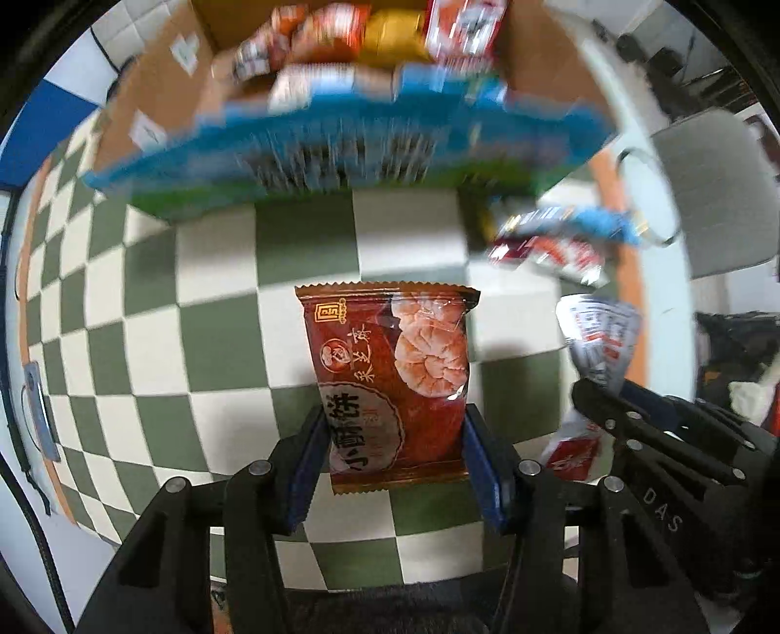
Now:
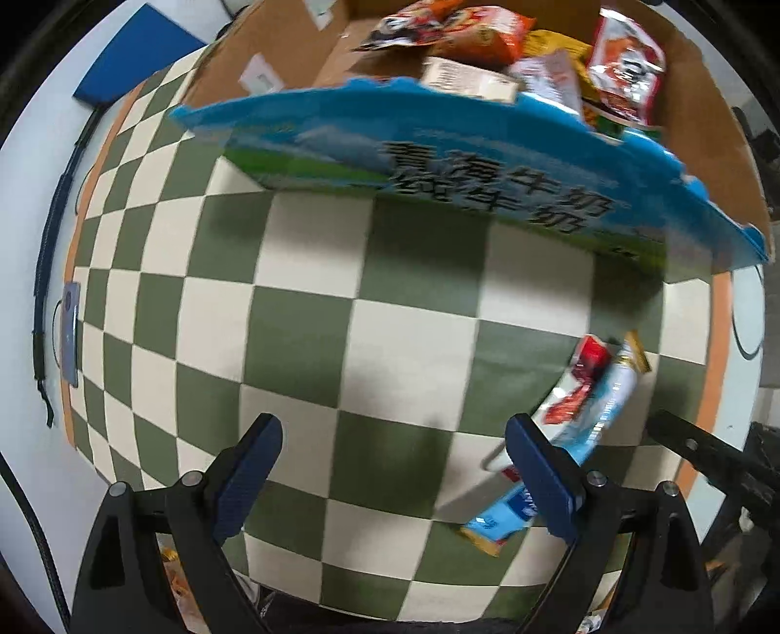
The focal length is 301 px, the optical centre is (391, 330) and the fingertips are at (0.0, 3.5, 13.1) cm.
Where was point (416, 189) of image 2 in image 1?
[281, 187]
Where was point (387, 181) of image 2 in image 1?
[258, 188]
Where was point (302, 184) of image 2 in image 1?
[196, 211]
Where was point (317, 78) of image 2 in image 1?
[193, 114]
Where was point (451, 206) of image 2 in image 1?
[315, 191]
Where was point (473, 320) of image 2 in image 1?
[357, 279]
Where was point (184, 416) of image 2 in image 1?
[153, 444]
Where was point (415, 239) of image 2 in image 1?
[293, 228]
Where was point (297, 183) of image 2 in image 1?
[192, 212]
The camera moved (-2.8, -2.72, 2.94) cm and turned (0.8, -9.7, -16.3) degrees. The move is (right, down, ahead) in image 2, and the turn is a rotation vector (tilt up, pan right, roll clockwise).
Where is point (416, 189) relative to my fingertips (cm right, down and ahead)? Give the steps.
Match in image 1: (281, 187)
Lens distortion: too large to triangulate
Depth ≈ 16.0 cm
Right of the camera ≈ 1.5 cm
Down from the camera ≈ -8.1 cm
From the fingertips = (right, down, depth) − fingertips = (1.5, -8.1, 16.0) − (0.0, 3.5, 13.1) = (1.5, -11.6, 2.9) cm
Is that point where the fingertips would close? no
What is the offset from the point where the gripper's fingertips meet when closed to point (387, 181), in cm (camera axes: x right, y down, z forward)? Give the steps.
Match in image 1: (258, 188)
Lens distortion: too large to triangulate
Depth ≈ 15.6 cm
Right of the camera ≈ -0.2 cm
Down from the camera ≈ -8.5 cm
From the fingertips = (right, down, depth) − fingertips = (-0.2, -8.5, 15.6) − (0.0, 3.5, 13.1) = (-0.2, -12.0, 2.5) cm
Is that point where the fingertips would close? no
